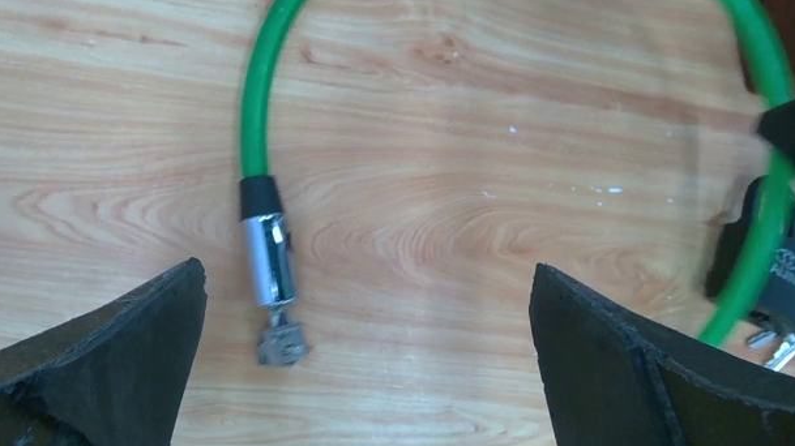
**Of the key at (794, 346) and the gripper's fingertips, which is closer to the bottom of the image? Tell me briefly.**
The key at (794, 346) is closer to the bottom edge than the gripper's fingertips.

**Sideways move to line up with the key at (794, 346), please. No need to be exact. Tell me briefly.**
Roughly 25 cm to the right for the key at (794, 346).

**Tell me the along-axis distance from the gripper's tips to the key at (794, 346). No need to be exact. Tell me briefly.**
7 cm along the approach axis.

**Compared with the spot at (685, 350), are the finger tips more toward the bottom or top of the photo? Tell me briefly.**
The finger tips are closer to the top edge than the spot at (685, 350).

